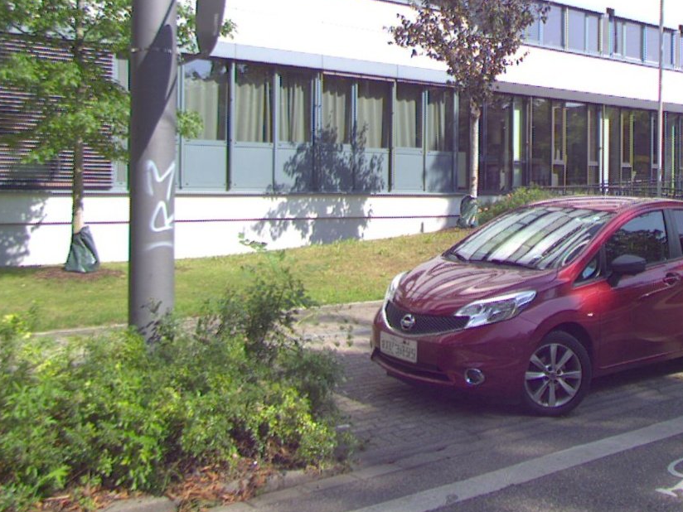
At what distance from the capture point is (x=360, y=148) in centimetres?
1846

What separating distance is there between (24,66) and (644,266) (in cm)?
813

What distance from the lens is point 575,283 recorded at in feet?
19.3

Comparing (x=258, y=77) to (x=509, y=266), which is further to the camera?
(x=258, y=77)

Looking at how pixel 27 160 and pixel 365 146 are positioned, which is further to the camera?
pixel 365 146

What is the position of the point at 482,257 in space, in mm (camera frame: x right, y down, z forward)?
(1132, 9, 6471)

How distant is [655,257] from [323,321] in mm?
3968

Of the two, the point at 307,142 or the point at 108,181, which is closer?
the point at 108,181

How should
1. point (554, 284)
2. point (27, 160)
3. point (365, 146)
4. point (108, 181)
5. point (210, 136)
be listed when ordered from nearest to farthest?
point (554, 284)
point (27, 160)
point (108, 181)
point (210, 136)
point (365, 146)

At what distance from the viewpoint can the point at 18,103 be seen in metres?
13.5

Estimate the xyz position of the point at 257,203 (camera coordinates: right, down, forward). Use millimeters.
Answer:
(-1667, -1049, 17028)

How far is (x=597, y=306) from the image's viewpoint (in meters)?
5.96

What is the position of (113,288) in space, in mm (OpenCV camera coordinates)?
(-2904, 387, 11079)

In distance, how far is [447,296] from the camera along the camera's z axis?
591 centimetres

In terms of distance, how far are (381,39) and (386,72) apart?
0.73 metres

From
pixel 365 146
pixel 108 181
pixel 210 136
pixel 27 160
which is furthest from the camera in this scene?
pixel 365 146

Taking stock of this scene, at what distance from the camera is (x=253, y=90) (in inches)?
675

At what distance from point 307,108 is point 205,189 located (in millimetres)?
2977

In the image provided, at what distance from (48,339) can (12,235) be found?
6875 mm

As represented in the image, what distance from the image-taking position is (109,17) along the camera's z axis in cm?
1265

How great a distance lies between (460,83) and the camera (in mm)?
15926

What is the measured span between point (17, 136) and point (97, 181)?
2.82 metres

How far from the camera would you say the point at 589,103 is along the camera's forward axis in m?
25.0
